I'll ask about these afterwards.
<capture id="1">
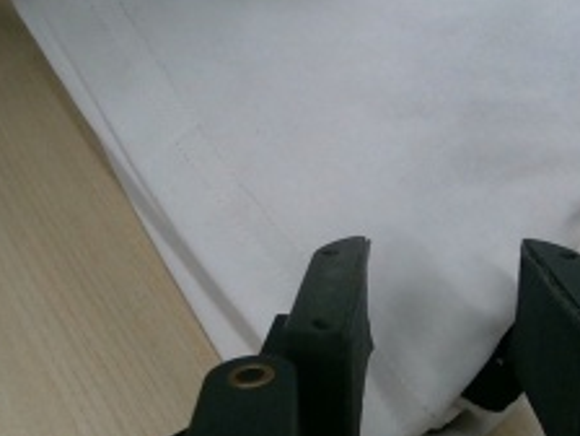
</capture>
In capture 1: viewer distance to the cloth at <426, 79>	4.9 in
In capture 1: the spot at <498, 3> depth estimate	5.1 in
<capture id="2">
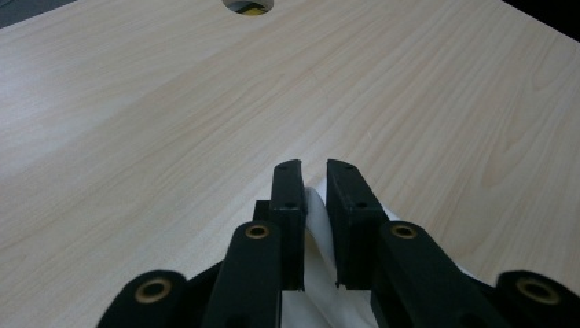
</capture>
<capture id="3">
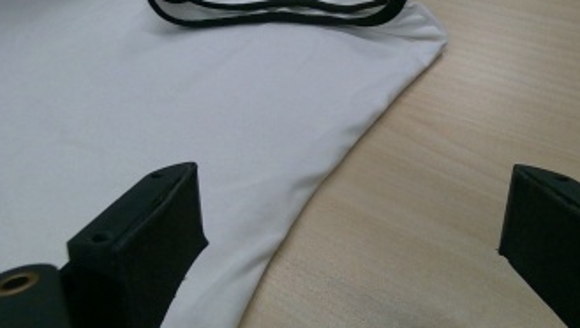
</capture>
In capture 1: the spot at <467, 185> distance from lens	4.2 in
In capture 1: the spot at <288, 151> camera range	5.0 in
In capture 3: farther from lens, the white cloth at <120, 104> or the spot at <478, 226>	The white cloth at <120, 104>
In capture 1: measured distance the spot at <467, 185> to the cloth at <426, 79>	1.2 in
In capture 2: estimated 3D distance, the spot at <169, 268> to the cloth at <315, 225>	4.1 in
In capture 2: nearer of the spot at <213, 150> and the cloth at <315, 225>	The cloth at <315, 225>
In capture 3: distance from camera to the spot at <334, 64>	8.8 in
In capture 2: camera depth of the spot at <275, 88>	9.2 in
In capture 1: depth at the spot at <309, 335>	2.8 in
